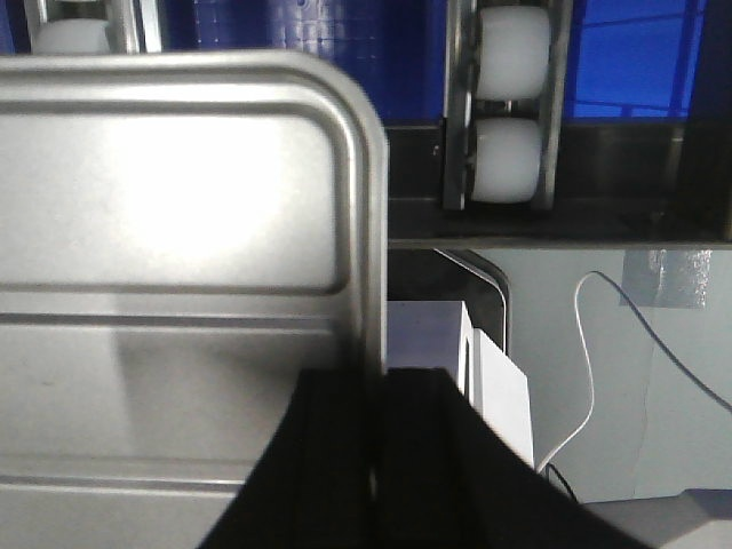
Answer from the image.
the spot at pixel (312, 458) or the spot at pixel (550, 73) in front	The spot at pixel (312, 458)
viewer distance to the spot at pixel (227, 466)	13 cm
sensor-to-spot at pixel (103, 74) distance	11 cm
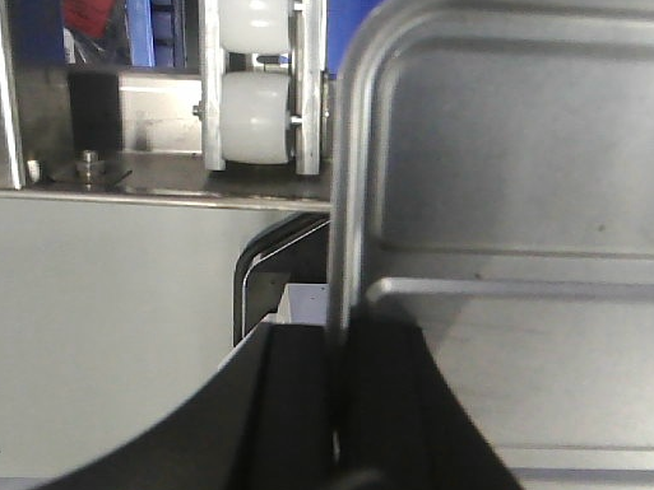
the spot at pixel (454, 32) or the spot at pixel (15, 288) in front	The spot at pixel (454, 32)
viewer distance to the spot at pixel (464, 204)	12 cm
sensor-to-spot at pixel (631, 376) distance	14 cm
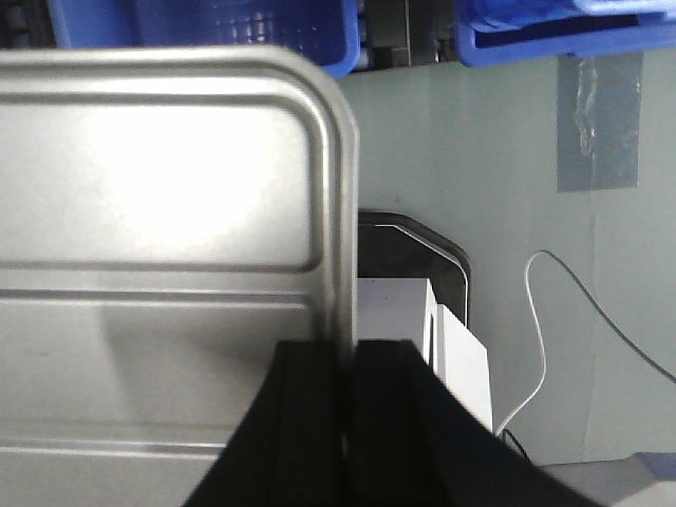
viewer distance to the spot at pixel (76, 429)	15 cm
sensor-to-spot at pixel (249, 321) distance	13 cm
